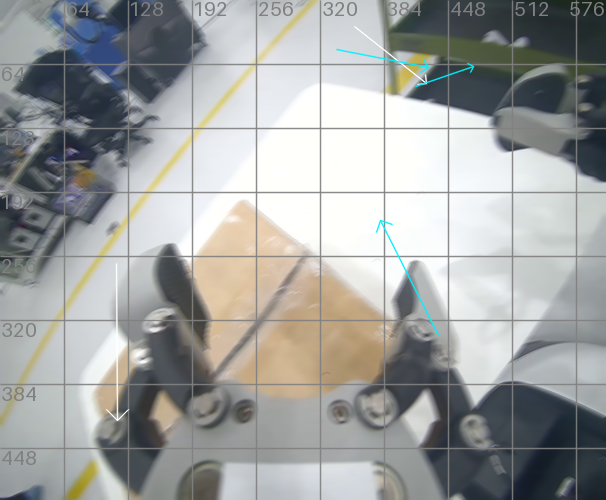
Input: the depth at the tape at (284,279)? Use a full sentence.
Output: The camera depth at the tape at (284,279) is 202mm.
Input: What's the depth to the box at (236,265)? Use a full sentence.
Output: The range from the camera to the box at (236,265) is 235mm.
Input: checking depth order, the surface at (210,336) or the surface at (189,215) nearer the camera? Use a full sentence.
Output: The surface at (210,336) and the surface at (189,215) differ in depth, and the closer of them is the surface at (210,336).
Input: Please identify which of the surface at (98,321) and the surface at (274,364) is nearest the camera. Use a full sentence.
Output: Of the surface at (98,321) and the surface at (274,364), the shallower in depth is the surface at (274,364).
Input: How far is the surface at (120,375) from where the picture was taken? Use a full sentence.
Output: The distance between the lens and the surface at (120,375) is 248mm.
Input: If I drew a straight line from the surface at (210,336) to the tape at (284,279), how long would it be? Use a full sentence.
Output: The distance from the surface at (210,336) to the tape at (284,279) is 94mm.
